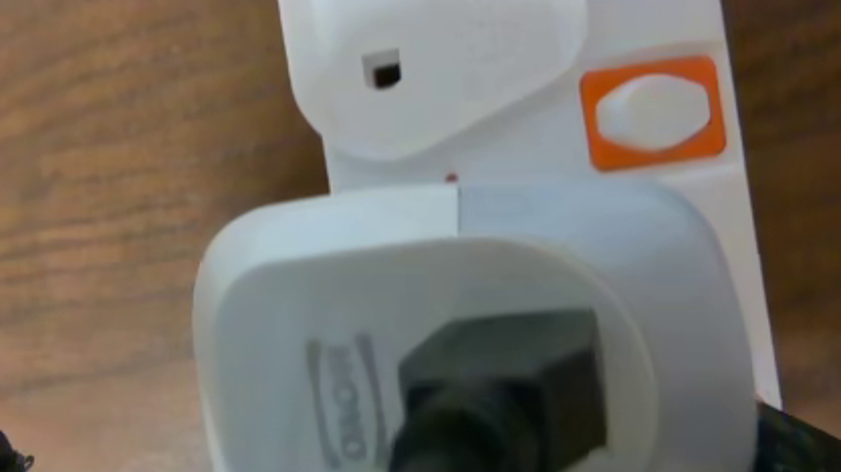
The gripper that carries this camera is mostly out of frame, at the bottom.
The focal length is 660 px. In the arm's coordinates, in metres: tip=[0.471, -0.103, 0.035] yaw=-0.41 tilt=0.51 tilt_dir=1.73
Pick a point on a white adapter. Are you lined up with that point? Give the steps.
White adapter: at (335, 303)
Spot straight below the gripper: (323, 466)
Error right in the picture ~ 0.005 m
Error up in the picture ~ 0.025 m
Picture right, in the arm's axes = (cos(yaw), sin(yaw)) = (cos(-0.41), sin(-0.41)) = (0.917, -0.399)
Picture up, in the arm's axes = (-sin(yaw), cos(yaw)) = (0.399, 0.917)
Move = error right * picture right + error up * picture up = 0.005 * (0.917, -0.399) + 0.025 * (0.399, 0.917) = (0.015, 0.021) m
Goal = tip + move = (0.471, -0.103) + (0.015, 0.021) = (0.486, -0.082) m
Length of the move = sqrt(0.015**2 + 0.021**2) = 0.026 m
Lined up (within 0.02 m)? 0.026 >= 0.02, so no
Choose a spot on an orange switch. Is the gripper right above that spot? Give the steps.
Orange switch: at (654, 107)
Spot straight below the gripper: (323, 466)
Error right in the picture ~ 0.047 m
Error up in the picture ~ 0.053 m
Picture right, in the arm's axes = (cos(yaw), sin(yaw)) = (cos(-0.41), sin(-0.41)) = (0.917, -0.399)
Picture up, in the arm's axes = (-sin(yaw), cos(yaw)) = (0.399, 0.917)
Move = error right * picture right + error up * picture up = 0.047 * (0.917, -0.399) + 0.053 * (0.399, 0.917) = (0.064, 0.030) m
Goal = tip + move = (0.471, -0.103) + (0.064, 0.030) = (0.535, -0.073) m
Length of the move = sqrt(0.064**2 + 0.030**2) = 0.071 m
Lined up (within 0.02 m)? 0.071 >= 0.02, so no
